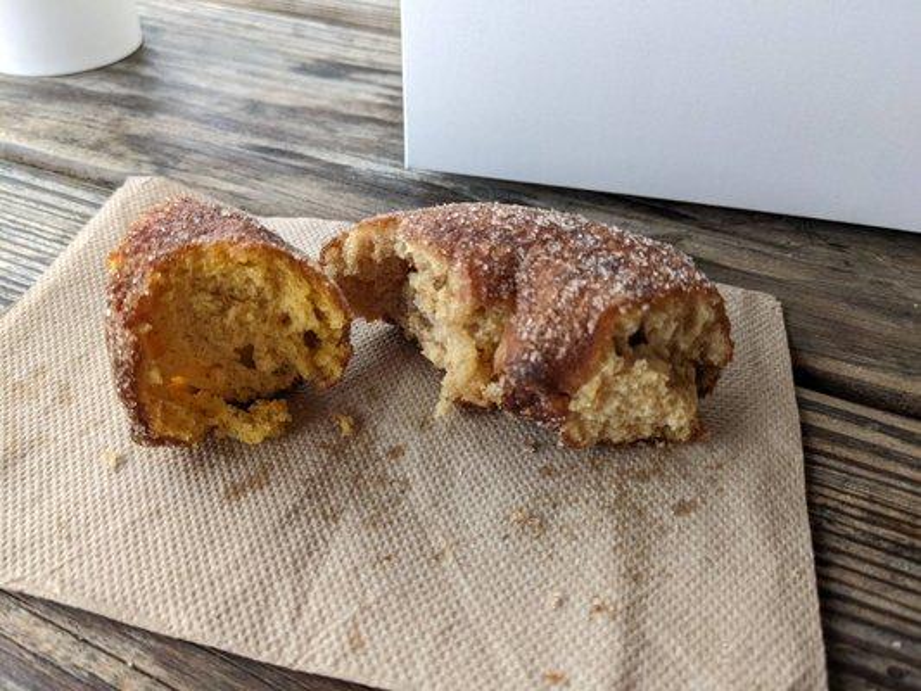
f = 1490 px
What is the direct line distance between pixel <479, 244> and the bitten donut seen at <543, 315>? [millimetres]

That's roughly 22 millimeters.

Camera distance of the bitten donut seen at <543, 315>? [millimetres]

Looks like 275 millimeters.

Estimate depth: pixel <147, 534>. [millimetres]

Approximately 272 millimeters.

